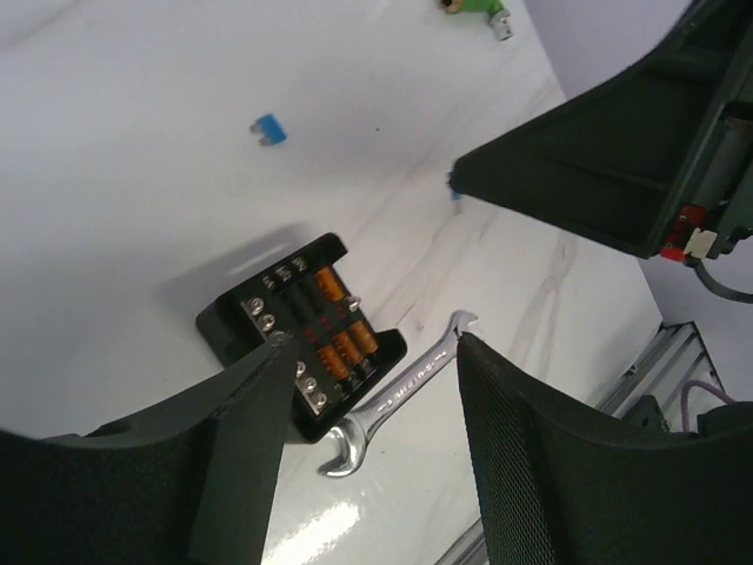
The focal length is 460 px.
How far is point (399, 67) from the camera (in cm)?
40.5
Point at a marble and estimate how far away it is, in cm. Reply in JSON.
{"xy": [145, 203], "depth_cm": 23.9}
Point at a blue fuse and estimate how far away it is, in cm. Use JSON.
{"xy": [267, 126], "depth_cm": 29.7}
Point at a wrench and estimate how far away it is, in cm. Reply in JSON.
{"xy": [357, 429], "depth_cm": 27.1}
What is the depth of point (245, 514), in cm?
9.8
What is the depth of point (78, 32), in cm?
24.4
